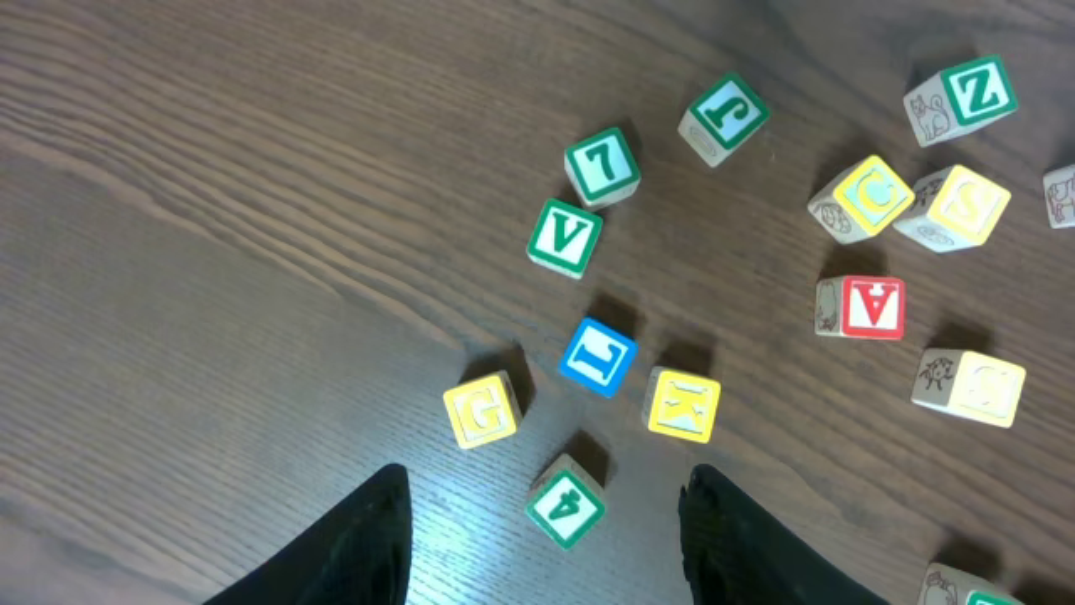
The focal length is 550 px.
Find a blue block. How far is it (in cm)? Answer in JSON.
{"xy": [595, 363], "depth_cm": 26.5}
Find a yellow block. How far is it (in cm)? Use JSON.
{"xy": [479, 402], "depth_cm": 26.8}
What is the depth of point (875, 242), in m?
0.290
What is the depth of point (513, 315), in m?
0.299
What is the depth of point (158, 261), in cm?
31.2
